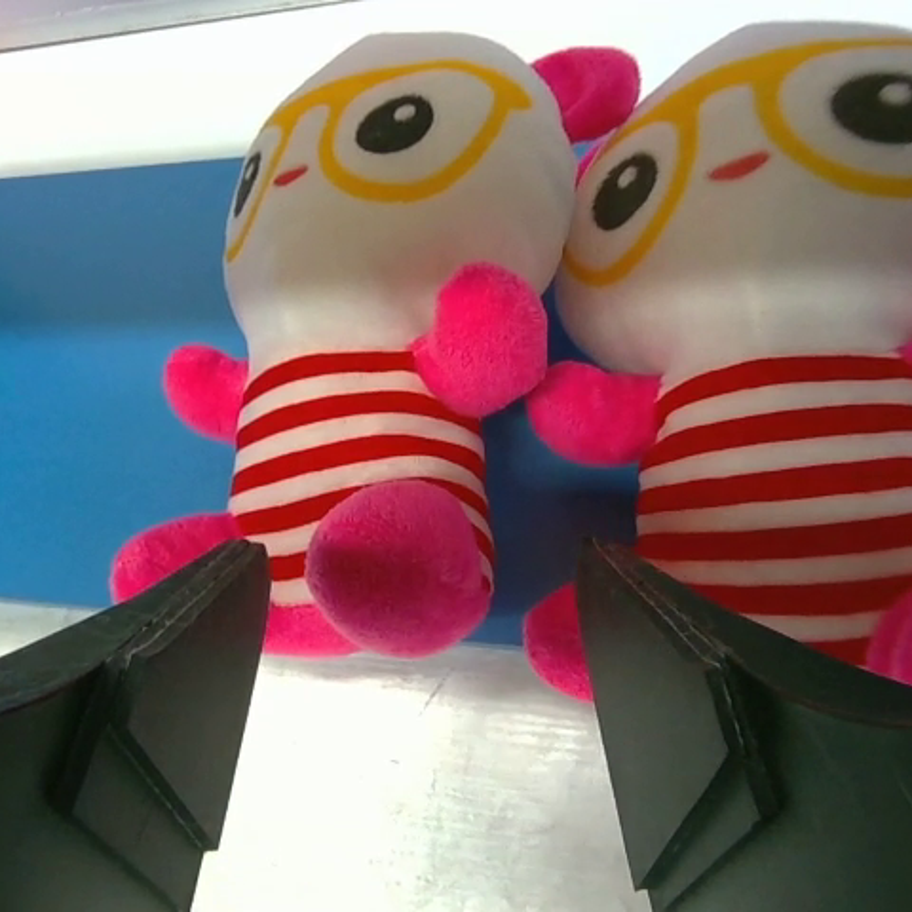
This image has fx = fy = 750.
Would pushing the twin toward the toy send it rightward in this image?
Answer:
no
To stop the twin from being pushed sideways into the toy, which side of the twin should a stopper go on, right or left, as the camera sees it?
Answer:
left
